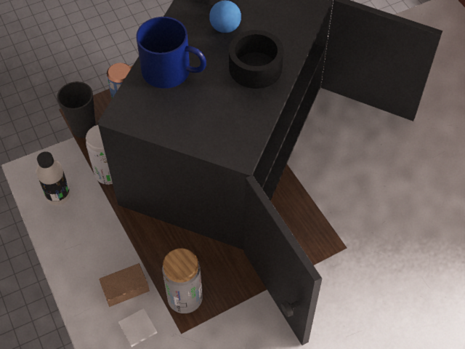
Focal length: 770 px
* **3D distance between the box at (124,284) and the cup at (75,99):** 43 cm
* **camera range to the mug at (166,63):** 133 cm
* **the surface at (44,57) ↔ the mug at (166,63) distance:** 169 cm
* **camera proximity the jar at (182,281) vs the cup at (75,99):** the jar
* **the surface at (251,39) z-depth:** 140 cm
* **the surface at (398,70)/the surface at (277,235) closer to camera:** the surface at (277,235)
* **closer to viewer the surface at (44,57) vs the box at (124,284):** the box at (124,284)
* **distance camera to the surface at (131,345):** 140 cm
